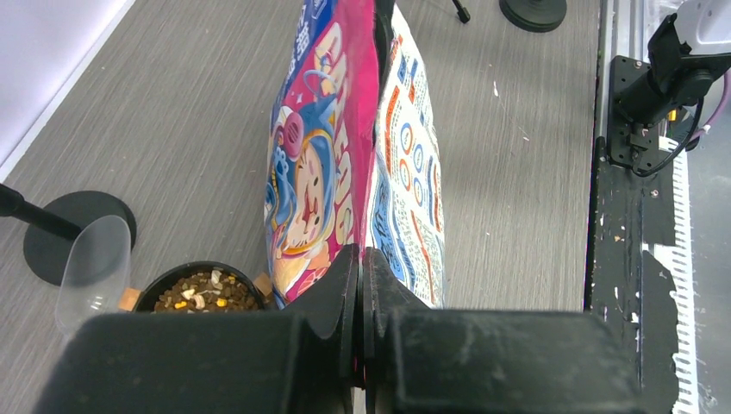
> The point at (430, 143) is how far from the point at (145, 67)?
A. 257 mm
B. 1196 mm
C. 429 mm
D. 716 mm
C
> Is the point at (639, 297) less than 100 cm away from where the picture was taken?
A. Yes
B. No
A
